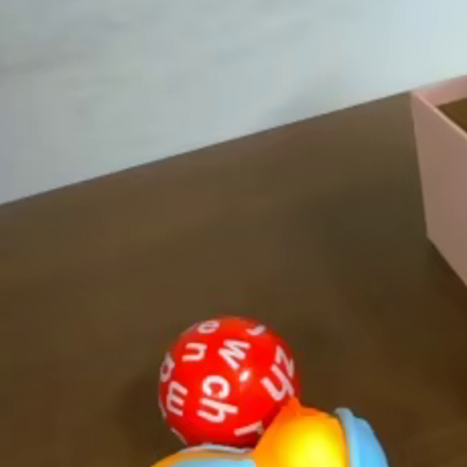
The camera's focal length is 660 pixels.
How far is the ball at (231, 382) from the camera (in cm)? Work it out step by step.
True size ≈ 6.3 cm
Edge pixels: (159, 382), (297, 382)
Size in the image = 297 - 159 = 138 px
Depth = focal length * true size / size in the image = 660 * 6.3 / 138 = 30.1 cm
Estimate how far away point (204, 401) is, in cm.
28.6
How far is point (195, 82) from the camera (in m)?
0.615
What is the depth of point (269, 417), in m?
0.286
